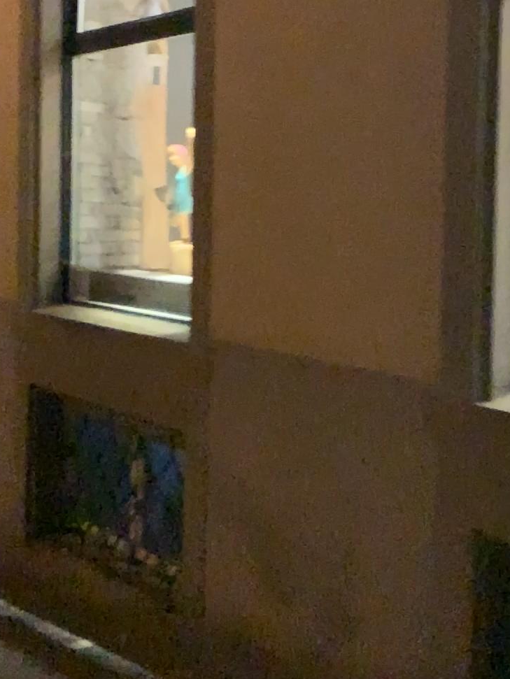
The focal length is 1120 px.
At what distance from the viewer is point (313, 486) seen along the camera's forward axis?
4.00 meters

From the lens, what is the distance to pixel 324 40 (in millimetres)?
3801

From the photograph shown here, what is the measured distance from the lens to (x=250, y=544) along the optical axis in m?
4.34

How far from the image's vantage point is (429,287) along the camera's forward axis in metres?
3.48

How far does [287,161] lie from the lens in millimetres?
4006

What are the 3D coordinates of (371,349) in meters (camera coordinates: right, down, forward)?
(0.38, 0.03, 3.71)

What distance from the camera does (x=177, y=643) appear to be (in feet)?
15.2

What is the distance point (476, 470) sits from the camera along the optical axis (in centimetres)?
334

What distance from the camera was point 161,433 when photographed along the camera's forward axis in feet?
16.1

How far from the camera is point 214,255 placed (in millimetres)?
4402
